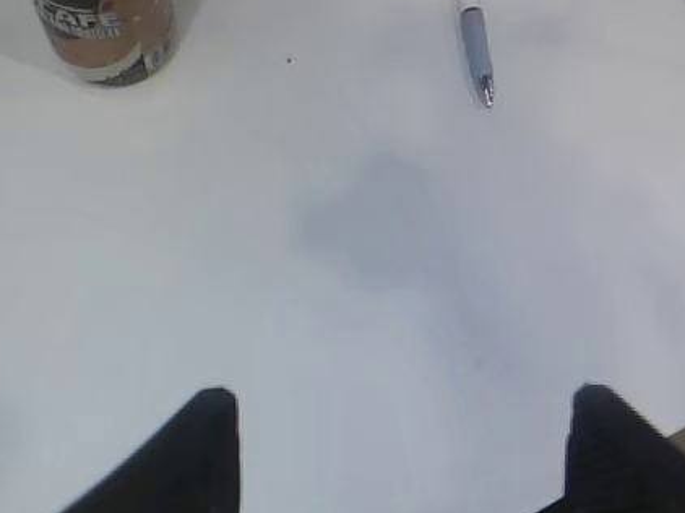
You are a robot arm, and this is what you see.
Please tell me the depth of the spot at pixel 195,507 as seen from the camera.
I'd say 9.8cm.
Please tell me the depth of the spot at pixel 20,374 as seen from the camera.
I'd say 35.1cm.
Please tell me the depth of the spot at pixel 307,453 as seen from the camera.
I'd say 35.4cm.
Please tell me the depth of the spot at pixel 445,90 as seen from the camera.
I'd say 41.3cm.
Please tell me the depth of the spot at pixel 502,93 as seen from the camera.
I'd say 41.6cm.
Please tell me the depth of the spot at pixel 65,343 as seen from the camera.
I'd say 35.7cm.
